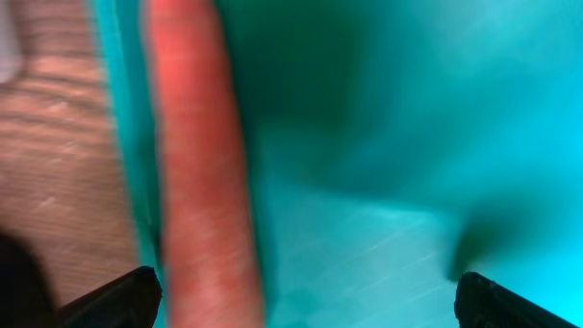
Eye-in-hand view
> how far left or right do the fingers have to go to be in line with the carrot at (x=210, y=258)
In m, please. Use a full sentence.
To line the gripper up with the carrot, it needs to move 0.026 m left.
